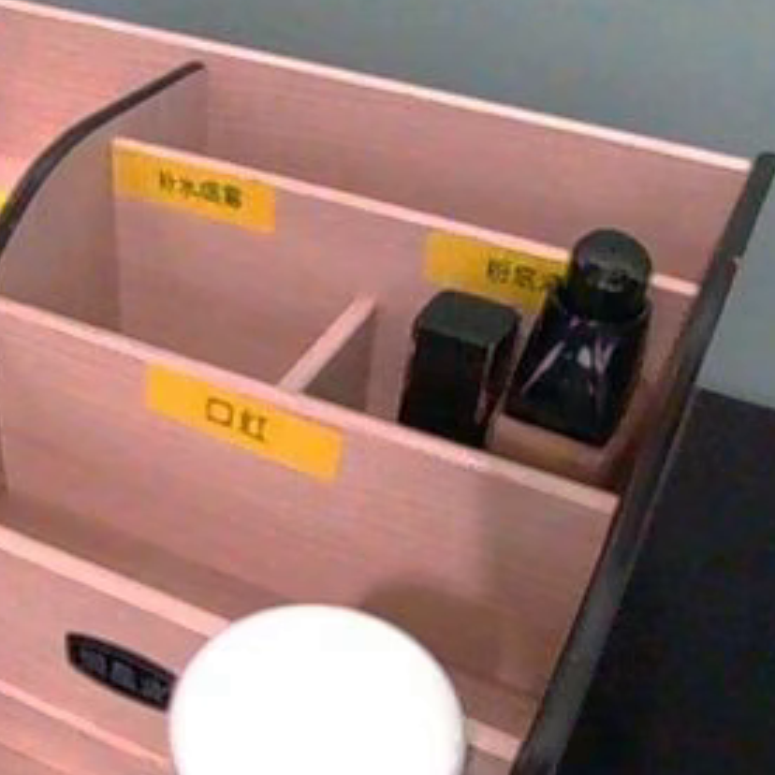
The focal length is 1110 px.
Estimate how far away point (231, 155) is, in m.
0.35
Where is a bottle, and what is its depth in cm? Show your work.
Pixel: (585, 349)
Endpoints: (555, 431), (626, 233)
Span in pixels = √((626 − 555)² + (431 − 233)²) = 210 px
Actual span ≈ 4.3 cm
Distance from the camera = focal length × actual span ÷ span in pixels = 1110 × 4.3 ÷ 210 = 22.7 cm
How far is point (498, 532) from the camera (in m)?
0.24
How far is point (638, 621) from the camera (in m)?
0.35
